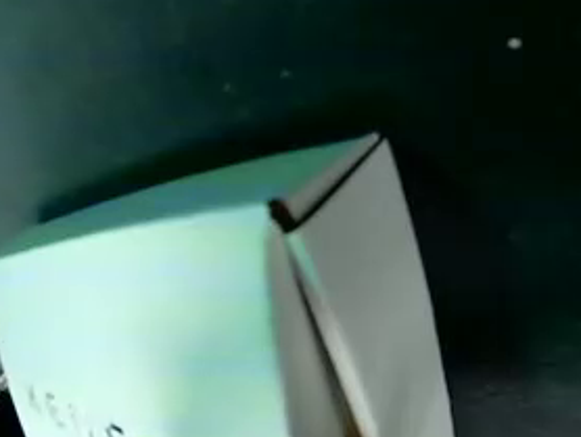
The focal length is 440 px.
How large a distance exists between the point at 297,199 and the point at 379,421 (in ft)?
0.175

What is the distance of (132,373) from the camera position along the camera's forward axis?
100 mm

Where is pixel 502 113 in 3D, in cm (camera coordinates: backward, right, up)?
(-7.4, 3.9, 2.1)

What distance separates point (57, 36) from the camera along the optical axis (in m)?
0.120

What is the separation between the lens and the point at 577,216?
75 millimetres

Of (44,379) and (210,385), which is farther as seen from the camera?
(44,379)

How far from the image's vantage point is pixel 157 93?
4.52 inches

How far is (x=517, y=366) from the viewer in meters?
0.102

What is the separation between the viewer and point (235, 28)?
3.65 inches

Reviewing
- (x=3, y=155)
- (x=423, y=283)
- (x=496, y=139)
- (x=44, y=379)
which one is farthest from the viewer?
(x=3, y=155)

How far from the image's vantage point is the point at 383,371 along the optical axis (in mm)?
89

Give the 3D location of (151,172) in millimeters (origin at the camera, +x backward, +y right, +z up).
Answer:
(-136, -44, 16)

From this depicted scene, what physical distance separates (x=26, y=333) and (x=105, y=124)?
8.9 centimetres

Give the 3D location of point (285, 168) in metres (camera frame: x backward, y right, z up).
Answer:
(-0.088, -0.001, 0.010)

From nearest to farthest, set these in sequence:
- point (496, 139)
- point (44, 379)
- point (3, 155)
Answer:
point (496, 139) → point (44, 379) → point (3, 155)

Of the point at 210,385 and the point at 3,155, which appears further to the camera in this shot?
the point at 3,155

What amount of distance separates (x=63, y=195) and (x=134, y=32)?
99 mm

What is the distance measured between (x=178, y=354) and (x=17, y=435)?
6.523 ft

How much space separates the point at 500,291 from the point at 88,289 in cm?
10.3

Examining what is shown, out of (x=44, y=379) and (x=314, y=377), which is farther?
(x=44, y=379)

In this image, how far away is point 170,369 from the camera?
90 mm

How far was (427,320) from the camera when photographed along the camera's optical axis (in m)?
0.105

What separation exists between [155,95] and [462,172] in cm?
8.2
